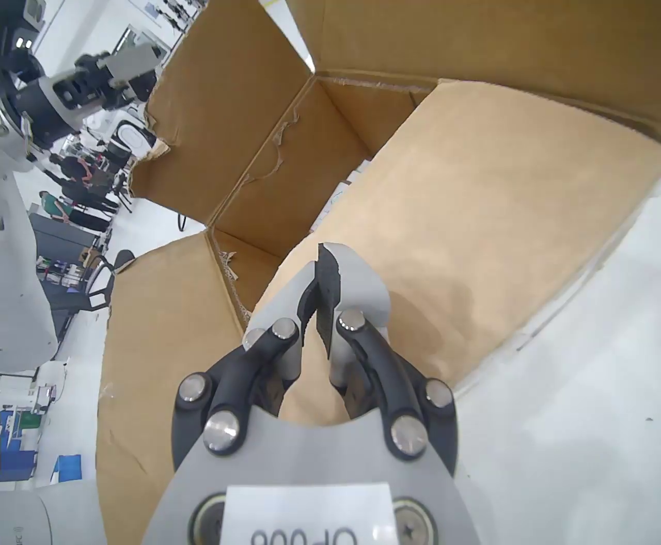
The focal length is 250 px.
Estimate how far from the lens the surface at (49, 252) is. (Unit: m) Maybe 3.709 m.
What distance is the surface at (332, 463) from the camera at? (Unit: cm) I'd say 5.2 cm.
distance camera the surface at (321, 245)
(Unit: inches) I'd estimate 4.6 in.
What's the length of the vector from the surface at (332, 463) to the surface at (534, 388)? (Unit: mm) 238 mm
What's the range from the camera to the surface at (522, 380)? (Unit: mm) It's 200 mm away.
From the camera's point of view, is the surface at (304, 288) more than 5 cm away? yep
